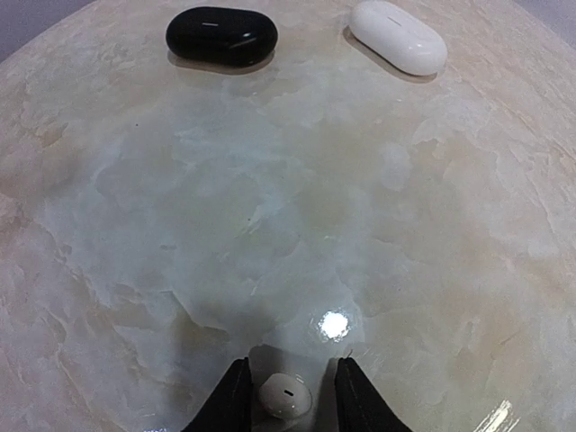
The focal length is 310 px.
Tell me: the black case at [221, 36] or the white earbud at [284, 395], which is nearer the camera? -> The white earbud
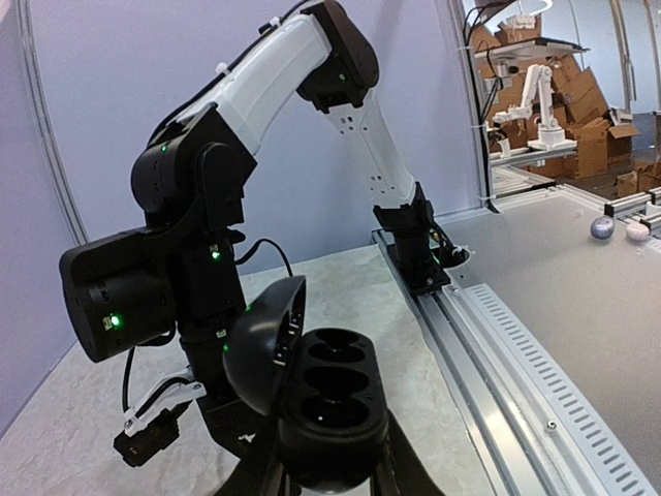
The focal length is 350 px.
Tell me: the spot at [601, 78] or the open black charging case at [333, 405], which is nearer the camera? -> The open black charging case at [333, 405]
